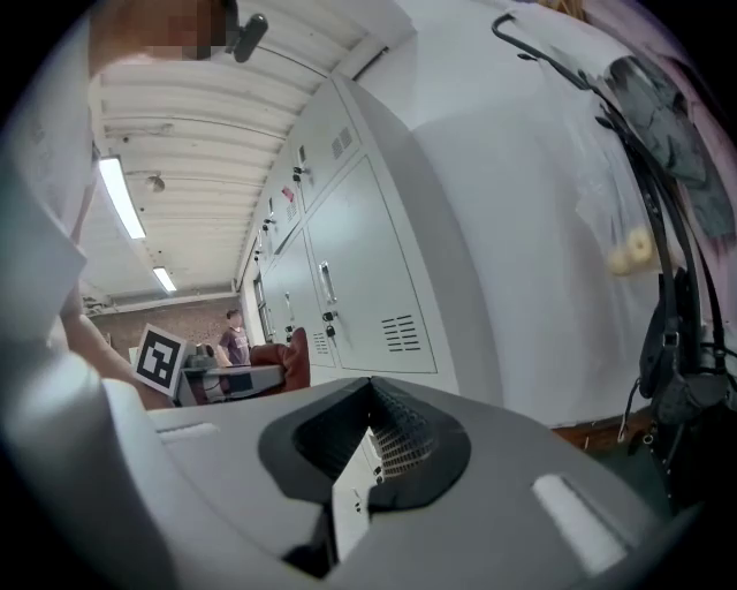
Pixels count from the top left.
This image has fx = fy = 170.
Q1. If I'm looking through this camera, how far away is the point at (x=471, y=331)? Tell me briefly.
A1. 338 mm or so.

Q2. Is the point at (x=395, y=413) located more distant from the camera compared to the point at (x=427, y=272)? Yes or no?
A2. no

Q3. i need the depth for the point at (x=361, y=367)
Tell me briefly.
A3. Depth: 376 mm.

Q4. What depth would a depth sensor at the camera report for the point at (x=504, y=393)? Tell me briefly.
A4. Roughly 495 mm.

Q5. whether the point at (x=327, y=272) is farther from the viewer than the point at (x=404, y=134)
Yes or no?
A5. no

